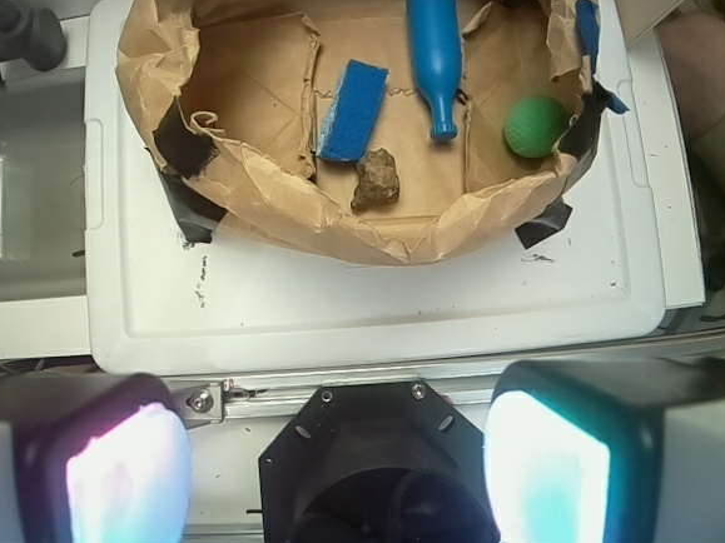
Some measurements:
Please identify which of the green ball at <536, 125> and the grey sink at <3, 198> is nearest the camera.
green ball
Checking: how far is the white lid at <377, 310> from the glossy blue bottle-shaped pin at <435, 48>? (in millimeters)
178
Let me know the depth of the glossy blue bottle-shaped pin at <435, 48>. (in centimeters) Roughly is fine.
26
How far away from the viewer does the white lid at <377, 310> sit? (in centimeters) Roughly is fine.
28
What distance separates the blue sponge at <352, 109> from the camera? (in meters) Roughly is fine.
0.27
